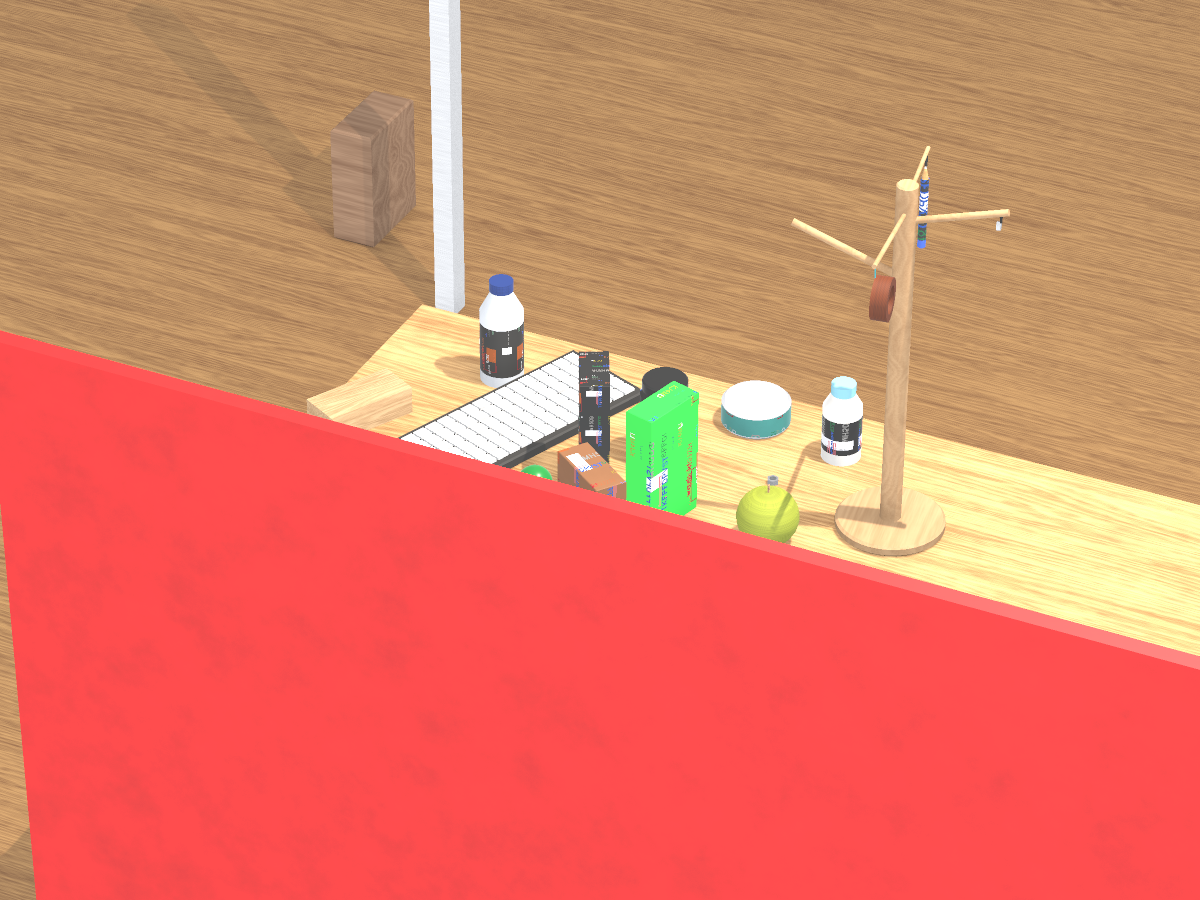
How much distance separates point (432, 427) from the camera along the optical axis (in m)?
5.075

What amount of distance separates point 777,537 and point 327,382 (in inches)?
75.24

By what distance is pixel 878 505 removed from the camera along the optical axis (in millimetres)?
4947

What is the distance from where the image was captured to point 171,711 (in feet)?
14.865

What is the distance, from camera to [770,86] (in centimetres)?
746.4

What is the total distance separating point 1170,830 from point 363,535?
87.2 centimetres

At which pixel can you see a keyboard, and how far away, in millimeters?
(519,415), 5097 millimeters

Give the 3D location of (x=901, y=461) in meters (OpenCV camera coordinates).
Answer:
(0.349, 0.013, 4.875)

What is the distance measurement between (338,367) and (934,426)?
952mm

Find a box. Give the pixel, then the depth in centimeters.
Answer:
(594, 401), 491.1 centimeters

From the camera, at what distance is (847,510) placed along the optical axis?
493.8 centimetres

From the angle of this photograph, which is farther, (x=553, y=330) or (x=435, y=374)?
(x=553, y=330)

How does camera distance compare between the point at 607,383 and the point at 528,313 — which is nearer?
the point at 607,383

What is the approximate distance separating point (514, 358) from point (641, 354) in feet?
5.180

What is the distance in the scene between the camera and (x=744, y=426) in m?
5.075

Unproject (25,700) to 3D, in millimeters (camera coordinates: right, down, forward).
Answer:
(-631, 275, 4623)

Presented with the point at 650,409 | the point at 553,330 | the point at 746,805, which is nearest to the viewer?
the point at 746,805

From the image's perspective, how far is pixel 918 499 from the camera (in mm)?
4957

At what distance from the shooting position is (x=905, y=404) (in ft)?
15.856
